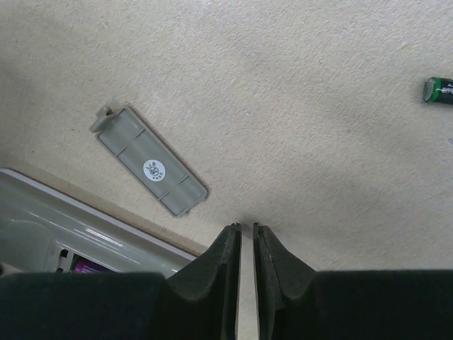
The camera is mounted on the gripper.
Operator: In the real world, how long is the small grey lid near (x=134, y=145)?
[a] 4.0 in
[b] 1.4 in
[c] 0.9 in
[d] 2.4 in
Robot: [d] 2.4 in
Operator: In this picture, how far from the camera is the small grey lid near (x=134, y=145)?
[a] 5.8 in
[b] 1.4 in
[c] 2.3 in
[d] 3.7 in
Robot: [a] 5.8 in
